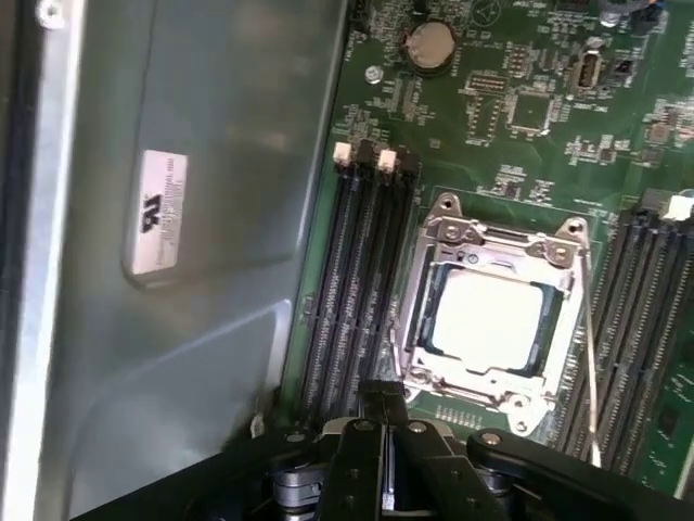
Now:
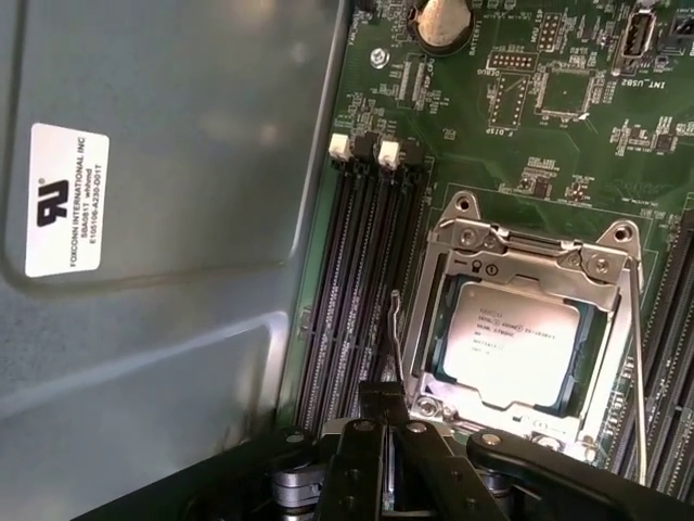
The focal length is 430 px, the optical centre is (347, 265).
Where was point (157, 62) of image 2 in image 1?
[219, 91]
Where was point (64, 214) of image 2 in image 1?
[157, 222]
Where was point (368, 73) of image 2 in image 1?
[363, 87]
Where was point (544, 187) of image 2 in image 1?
[514, 189]
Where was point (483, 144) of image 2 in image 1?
[463, 153]
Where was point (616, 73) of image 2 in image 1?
[570, 98]
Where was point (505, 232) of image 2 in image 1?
[484, 227]
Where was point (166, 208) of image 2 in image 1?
[218, 213]
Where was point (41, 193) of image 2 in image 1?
[146, 206]
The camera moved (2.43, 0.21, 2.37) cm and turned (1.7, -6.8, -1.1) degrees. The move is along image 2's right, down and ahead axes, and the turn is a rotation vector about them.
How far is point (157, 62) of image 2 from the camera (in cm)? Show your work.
In image 1: (219, 91)
Lens distortion: small
Corrected for the turn = (219, 91) rotated by (-1.7, 6.8, 1.1) degrees = (277, 108)
Parallax in x = 277 - 157 = 120 px
Pixels from centre = 277 - 347 = -70 px
Depth = (focal length * move right - pixels from centre * move ahead) / parallax = (430 * 2.43 - (-70) * 2.37) / 120 = (1044.9 - (-165.9)) / 120 = 1210.8 / 120 = 10.1 cm
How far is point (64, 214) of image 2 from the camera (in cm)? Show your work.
In image 1: (157, 222)
Lens distortion: small
Corrected for the turn = (157, 222) rotated by (-1.7, 6.8, 1.1) degrees = (216, 233)
Parallax in x = 216 - 64 = 152 px
Pixels from centre = 216 - 347 = -131 px
Depth = (focal length * move right - pixels from centre * move ahead) / parallax = (430 * 2.43 - (-131) * 2.37) / 152 = (1044.9 - (-310.47)) / 152 = 1355.37 / 152 = 8.9 cm
